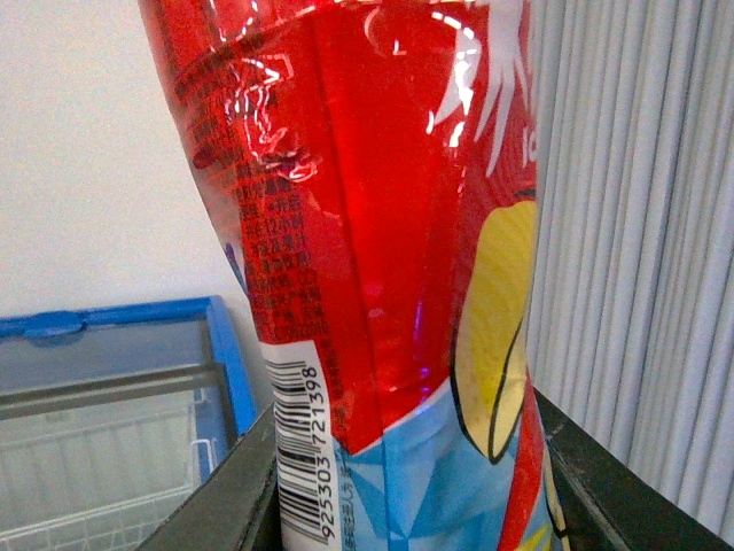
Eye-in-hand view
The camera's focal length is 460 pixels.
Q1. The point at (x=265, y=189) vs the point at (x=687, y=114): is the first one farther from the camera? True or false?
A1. False.

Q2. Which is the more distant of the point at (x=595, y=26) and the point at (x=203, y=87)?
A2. The point at (x=595, y=26).

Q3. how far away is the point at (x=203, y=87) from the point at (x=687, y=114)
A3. 22.5 in.

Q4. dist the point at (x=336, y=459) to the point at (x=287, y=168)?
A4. 1.6 in.

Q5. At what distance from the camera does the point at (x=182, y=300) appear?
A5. 34.4 in.

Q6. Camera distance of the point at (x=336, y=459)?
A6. 2.6 in.

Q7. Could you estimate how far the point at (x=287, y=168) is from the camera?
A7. 2.4 in.

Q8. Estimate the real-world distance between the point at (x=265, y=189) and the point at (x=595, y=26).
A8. 26.6 in.

